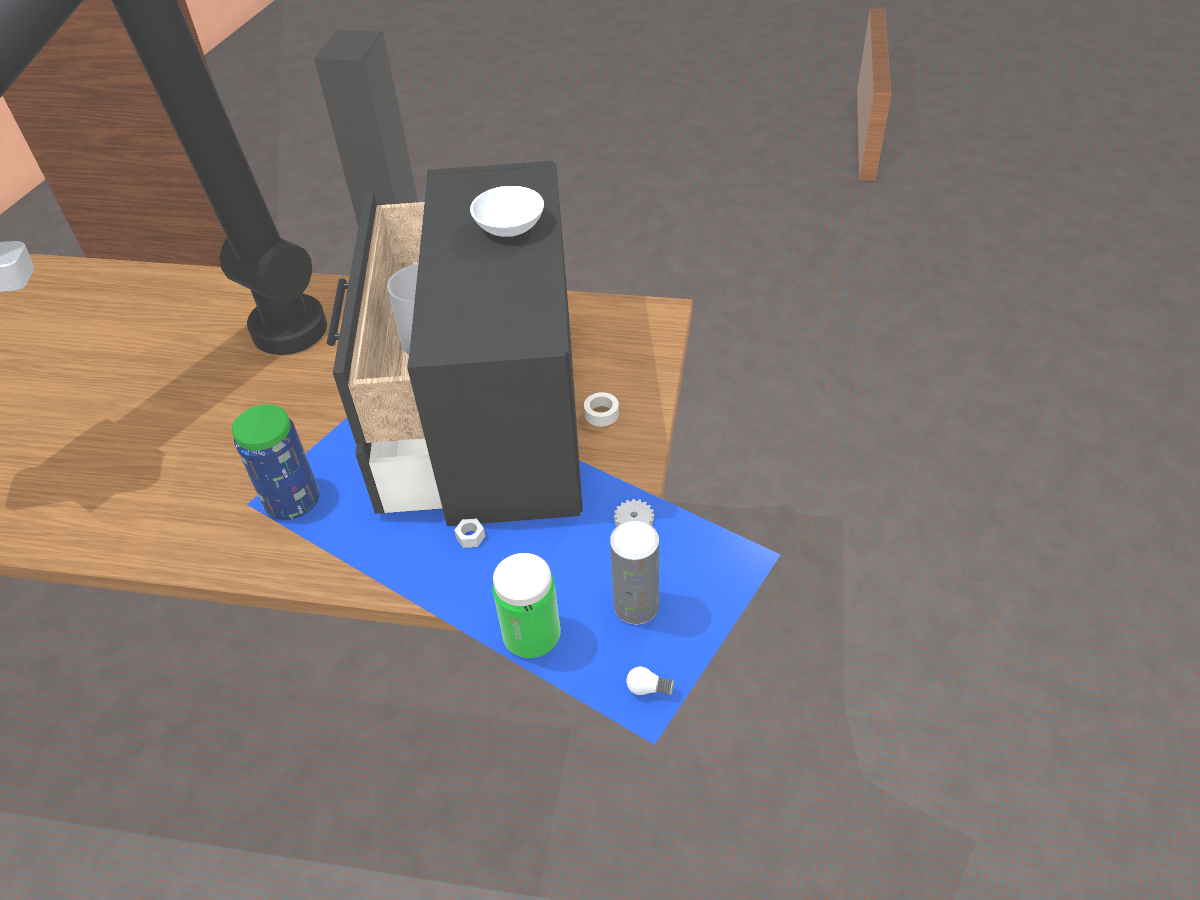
[request] Looking at the jar at pixel (x=526, y=605), how wide is it?
[reply] about 0.06 meters
[request] What's the 3D distance the nut at pixel (x=466, y=528) to the roll of tape at pixel (x=603, y=416)?
[reply] about 0.25 meters
[request] The nut at pixel (x=466, y=528) and the jar at pixel (x=526, y=605): which is further from the camera?
[reply] the nut
